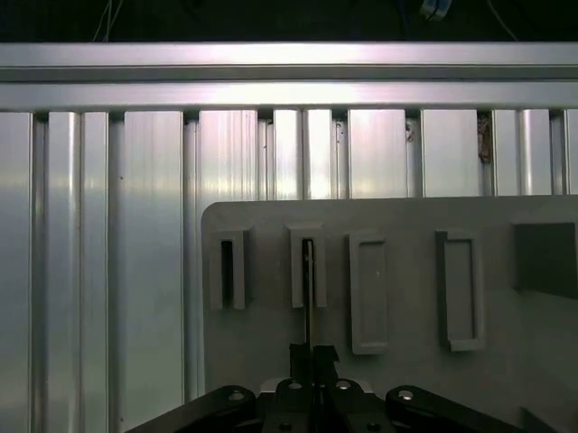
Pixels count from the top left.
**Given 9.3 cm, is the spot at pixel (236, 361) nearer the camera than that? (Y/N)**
N

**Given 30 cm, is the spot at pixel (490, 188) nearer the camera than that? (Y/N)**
Y

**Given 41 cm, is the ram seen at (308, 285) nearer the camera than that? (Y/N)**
Y

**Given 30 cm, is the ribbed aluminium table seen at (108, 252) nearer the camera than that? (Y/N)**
Y

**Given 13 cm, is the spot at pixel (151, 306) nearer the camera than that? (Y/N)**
N

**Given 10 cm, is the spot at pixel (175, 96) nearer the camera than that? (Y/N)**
N

